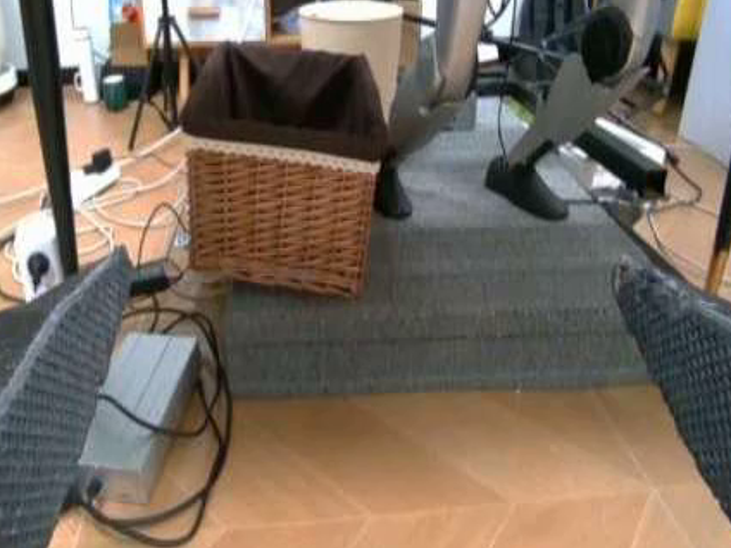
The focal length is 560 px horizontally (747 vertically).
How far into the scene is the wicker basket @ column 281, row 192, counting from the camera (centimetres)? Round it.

87 cm

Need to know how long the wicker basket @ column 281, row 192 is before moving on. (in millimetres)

292 mm

